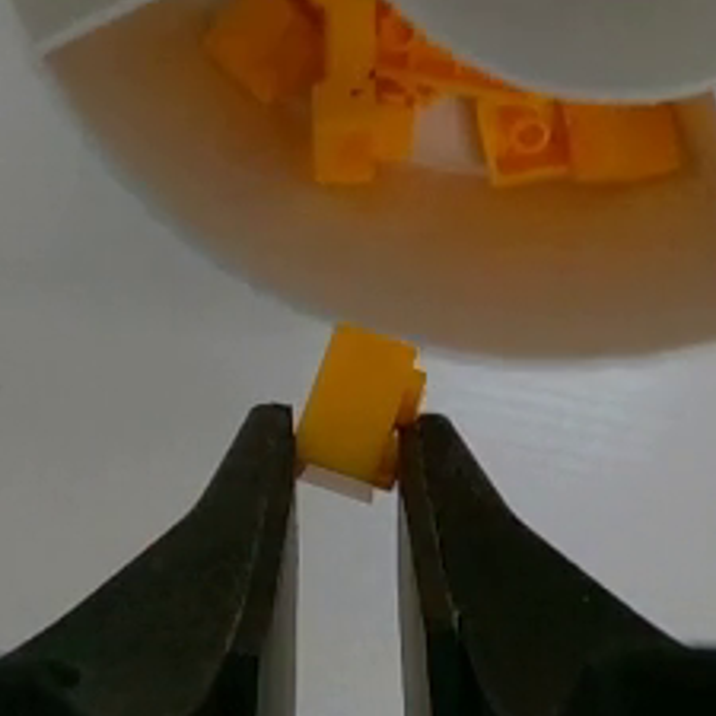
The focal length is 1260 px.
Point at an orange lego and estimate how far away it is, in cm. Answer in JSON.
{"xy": [361, 405], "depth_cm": 13.7}
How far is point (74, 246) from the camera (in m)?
0.26
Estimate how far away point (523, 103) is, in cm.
20.7
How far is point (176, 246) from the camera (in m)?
0.26
